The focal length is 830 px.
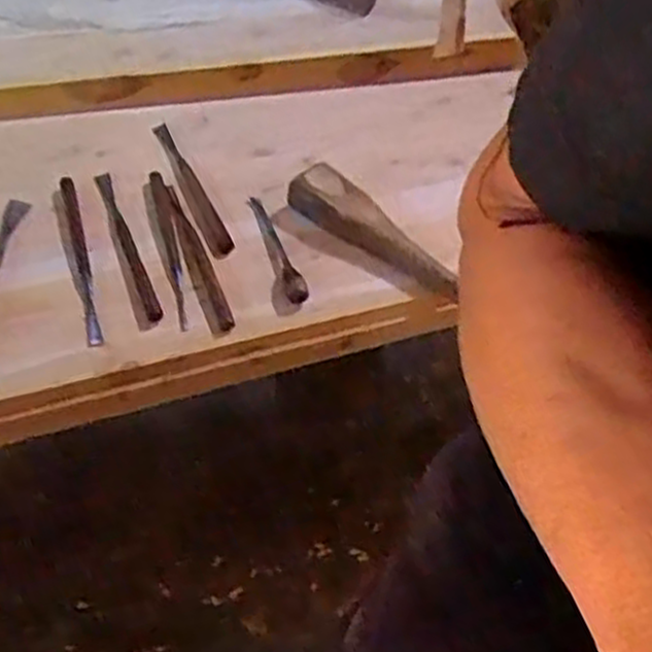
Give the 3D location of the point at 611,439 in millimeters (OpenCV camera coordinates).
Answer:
(85, 34, 246)

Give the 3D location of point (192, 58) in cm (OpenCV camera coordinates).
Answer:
(-20.9, -41.6, 132.3)

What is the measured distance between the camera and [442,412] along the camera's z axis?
5.206 feet

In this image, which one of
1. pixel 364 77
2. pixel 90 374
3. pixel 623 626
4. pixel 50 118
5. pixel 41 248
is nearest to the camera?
pixel 623 626

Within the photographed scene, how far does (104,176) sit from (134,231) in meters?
0.108

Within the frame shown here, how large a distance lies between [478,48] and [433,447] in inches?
28.74

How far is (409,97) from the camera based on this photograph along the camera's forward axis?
4.302ft

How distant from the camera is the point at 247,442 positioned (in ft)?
5.012

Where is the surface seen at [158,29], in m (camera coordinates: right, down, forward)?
(-0.274, -0.482, 1.385)

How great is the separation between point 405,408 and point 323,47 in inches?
25.60

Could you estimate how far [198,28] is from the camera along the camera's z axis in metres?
1.393

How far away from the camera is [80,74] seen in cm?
128.3

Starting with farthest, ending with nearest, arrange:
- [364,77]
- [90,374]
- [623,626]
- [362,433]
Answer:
[362,433] → [364,77] → [90,374] → [623,626]

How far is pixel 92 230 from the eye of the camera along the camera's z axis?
104.7 centimetres

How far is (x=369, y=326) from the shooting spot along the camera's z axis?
1.016m

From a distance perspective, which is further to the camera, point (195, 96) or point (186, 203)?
point (195, 96)

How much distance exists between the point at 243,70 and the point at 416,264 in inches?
19.15

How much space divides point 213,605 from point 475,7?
3.767ft

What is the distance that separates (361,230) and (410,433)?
0.650 m

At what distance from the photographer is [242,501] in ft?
5.123

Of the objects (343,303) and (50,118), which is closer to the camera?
(343,303)

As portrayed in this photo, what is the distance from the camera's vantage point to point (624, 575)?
0.691 feet
